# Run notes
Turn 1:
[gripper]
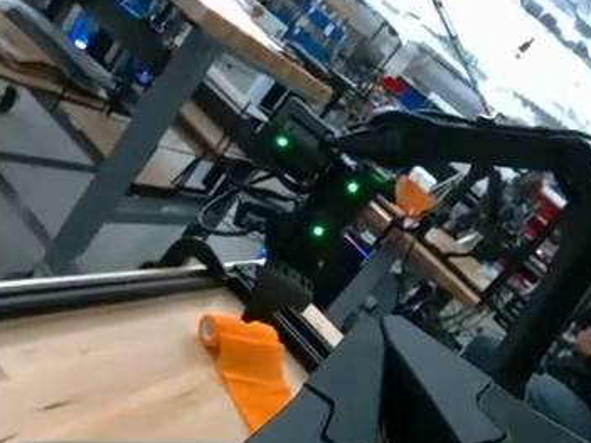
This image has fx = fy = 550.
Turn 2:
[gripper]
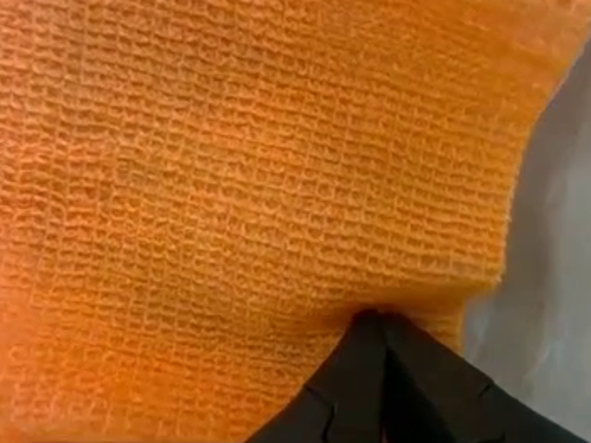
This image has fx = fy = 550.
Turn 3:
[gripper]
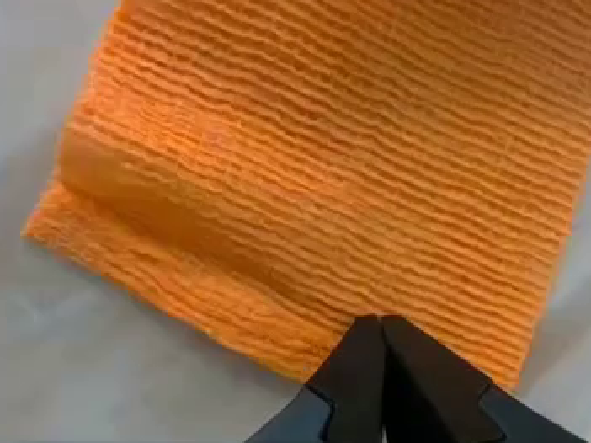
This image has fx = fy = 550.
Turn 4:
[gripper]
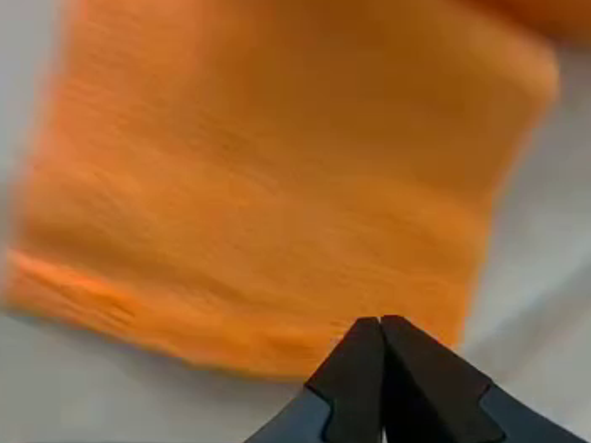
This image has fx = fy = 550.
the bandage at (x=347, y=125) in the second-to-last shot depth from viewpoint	0.1 meters
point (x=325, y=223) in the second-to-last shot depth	0.1 meters
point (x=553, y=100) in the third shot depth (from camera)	0.1 meters
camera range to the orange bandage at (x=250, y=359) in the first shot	0.6 meters
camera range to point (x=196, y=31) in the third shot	0.1 meters
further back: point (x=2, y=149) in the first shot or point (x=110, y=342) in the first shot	Point (x=2, y=149) in the first shot
